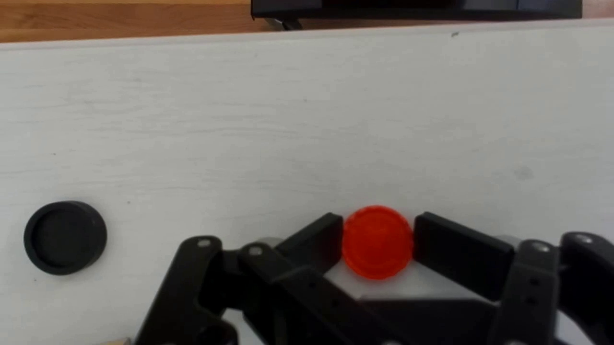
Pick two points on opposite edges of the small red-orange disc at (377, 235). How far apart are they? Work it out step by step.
True size ≈ 3.2 cm
Edges: (377, 205), (377, 280)
Size in the image = 280 - 205 = 75 px
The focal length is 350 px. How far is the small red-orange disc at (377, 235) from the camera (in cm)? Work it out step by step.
Distance = focal length · true size / size in the image = 350 · 3.2 / 75 = 14.9 cm
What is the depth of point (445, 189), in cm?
15.7
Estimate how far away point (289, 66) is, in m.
0.158
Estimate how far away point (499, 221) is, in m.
0.157
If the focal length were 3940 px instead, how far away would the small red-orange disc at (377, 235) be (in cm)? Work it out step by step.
Distance = focal length · true size / size in the image = 3940 · 3.2 / 75 = 168.1 cm
